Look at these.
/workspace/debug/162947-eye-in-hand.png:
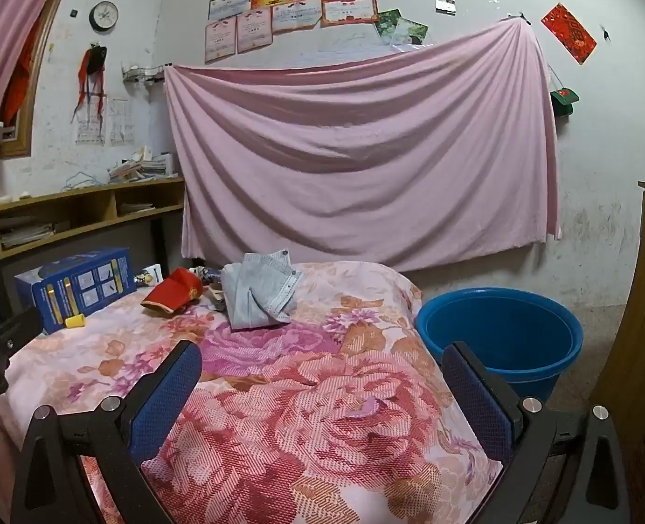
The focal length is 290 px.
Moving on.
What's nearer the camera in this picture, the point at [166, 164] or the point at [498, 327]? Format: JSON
{"estimate": "point at [498, 327]"}

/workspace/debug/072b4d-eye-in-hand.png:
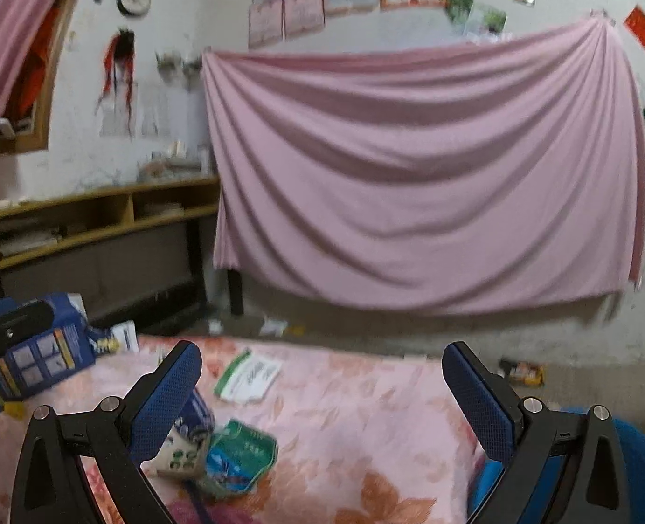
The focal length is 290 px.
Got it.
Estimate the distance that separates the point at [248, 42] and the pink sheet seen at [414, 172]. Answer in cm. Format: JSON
{"estimate_cm": 103.2}

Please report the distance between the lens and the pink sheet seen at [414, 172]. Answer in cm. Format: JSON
{"estimate_cm": 92.5}

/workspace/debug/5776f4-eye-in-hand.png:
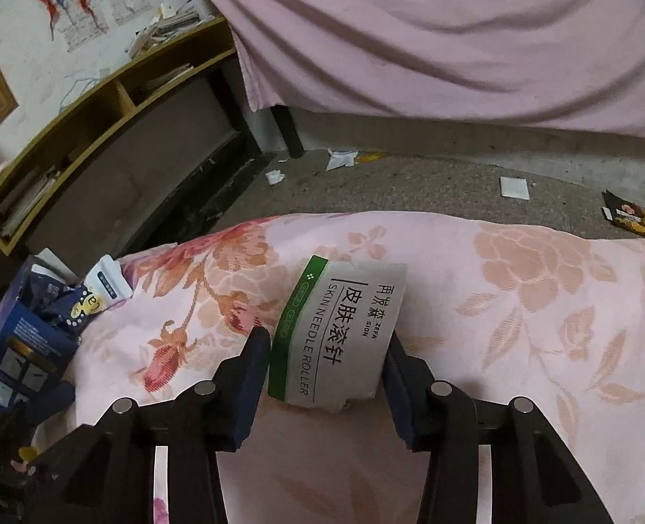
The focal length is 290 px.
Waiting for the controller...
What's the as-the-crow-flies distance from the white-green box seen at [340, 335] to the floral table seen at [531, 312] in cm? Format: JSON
{"estimate_cm": 8.5}

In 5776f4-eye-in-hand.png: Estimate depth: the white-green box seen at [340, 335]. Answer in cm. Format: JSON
{"estimate_cm": 10.5}

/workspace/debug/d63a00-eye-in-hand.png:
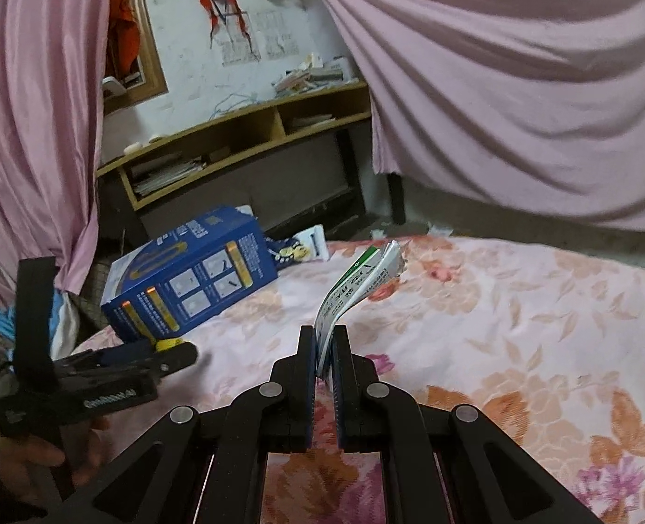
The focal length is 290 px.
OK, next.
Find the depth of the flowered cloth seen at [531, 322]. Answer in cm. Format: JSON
{"estimate_cm": 18.9}

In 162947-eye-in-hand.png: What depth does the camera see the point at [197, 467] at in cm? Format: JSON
{"estimate_cm": 11.3}

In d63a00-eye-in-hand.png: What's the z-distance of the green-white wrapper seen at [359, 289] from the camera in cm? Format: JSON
{"estimate_cm": 10.8}

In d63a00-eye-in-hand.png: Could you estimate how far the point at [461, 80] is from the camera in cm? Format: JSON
{"estimate_cm": 75.8}

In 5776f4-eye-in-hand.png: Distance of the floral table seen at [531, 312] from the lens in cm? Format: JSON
{"estimate_cm": 10.0}

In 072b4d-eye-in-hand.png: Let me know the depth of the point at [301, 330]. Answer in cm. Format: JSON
{"estimate_cm": 133.3}

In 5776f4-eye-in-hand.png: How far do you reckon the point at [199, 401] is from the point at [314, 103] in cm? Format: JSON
{"estimate_cm": 98.7}

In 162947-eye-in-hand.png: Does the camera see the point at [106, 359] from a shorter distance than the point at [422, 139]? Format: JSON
{"estimate": true}

